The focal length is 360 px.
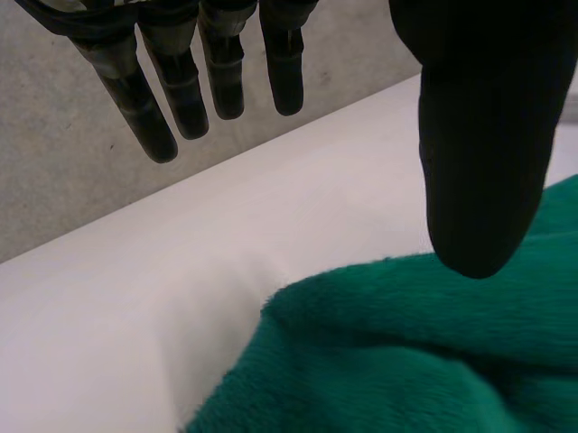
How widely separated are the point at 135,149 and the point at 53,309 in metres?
0.295

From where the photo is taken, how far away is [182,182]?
637 millimetres

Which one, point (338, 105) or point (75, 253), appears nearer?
point (75, 253)

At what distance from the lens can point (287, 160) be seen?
59.5cm

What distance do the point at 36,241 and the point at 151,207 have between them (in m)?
0.191

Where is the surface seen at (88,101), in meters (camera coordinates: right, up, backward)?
(-0.313, 0.184, -0.546)

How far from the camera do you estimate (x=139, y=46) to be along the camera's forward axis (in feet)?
1.815

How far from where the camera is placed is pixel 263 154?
0.646 metres

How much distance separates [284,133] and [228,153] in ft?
0.401

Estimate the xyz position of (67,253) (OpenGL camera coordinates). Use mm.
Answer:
(-330, -50, -522)

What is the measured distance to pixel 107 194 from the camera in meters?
0.599

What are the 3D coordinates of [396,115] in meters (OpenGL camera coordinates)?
(0.194, 0.190, -0.641)

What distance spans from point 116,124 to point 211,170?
172 millimetres

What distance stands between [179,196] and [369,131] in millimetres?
341

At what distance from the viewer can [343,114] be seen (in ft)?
2.350

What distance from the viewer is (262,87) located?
66.4 cm

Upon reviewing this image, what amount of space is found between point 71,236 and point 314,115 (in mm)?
498

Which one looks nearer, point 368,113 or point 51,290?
point 51,290

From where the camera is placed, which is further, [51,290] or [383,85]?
[383,85]

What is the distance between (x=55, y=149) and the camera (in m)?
0.546

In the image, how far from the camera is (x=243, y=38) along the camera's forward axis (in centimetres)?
62.1
